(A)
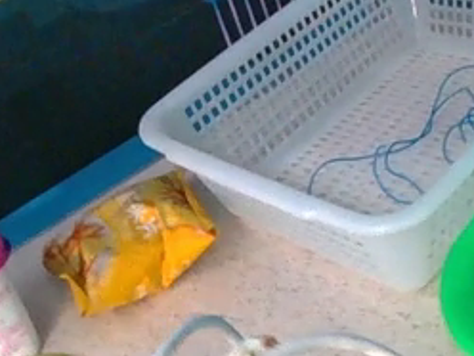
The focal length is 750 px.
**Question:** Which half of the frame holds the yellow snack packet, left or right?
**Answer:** Left

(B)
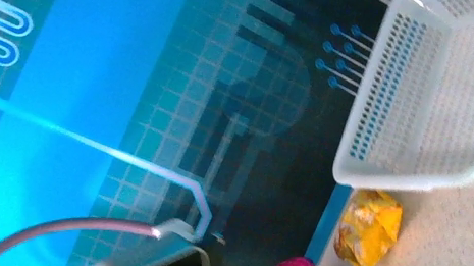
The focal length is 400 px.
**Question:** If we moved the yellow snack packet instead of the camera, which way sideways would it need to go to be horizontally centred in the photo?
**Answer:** Left

